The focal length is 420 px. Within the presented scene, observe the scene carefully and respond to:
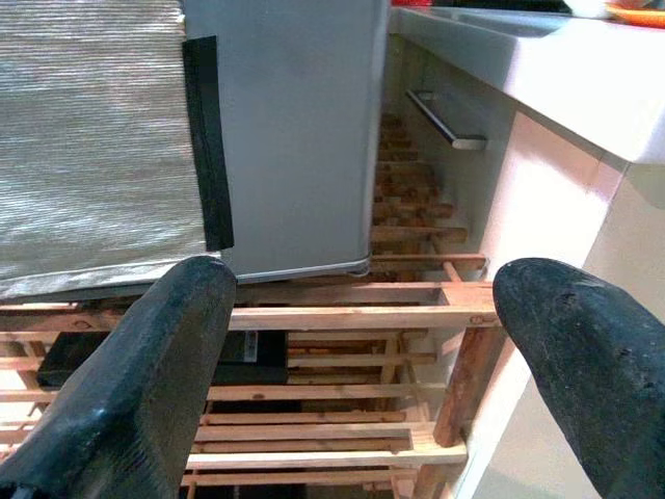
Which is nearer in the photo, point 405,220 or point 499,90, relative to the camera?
point 499,90

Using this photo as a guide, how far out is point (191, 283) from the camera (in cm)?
7.9

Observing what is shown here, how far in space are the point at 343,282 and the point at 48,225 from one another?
19.8 centimetres

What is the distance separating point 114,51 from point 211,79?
0.150 feet

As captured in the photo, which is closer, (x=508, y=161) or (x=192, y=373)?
(x=192, y=373)

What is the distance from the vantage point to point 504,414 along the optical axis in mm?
354

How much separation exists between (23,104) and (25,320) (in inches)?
6.80

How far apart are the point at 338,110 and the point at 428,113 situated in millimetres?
254

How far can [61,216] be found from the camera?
24.3 cm

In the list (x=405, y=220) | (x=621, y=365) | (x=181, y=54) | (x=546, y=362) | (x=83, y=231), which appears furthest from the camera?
(x=405, y=220)

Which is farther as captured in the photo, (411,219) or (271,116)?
(411,219)

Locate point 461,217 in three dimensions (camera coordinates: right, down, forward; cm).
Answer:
(13.9, -3.0, 44.2)

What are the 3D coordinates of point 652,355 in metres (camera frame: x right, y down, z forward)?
(0.046, 0.016, 0.060)

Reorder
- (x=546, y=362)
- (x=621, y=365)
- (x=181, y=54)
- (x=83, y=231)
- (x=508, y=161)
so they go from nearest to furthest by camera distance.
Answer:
(x=621, y=365)
(x=546, y=362)
(x=181, y=54)
(x=83, y=231)
(x=508, y=161)

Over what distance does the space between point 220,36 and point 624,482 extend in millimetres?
228

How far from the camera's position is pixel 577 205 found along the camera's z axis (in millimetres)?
245

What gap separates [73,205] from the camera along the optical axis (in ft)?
0.785

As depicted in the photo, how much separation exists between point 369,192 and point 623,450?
23.4 centimetres

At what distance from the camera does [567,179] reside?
25.3cm

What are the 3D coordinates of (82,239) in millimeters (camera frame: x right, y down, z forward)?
(-151, -4, 253)

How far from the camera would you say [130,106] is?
0.698 feet

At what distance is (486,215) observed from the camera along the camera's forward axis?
0.379 meters

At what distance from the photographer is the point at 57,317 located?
30.3 centimetres
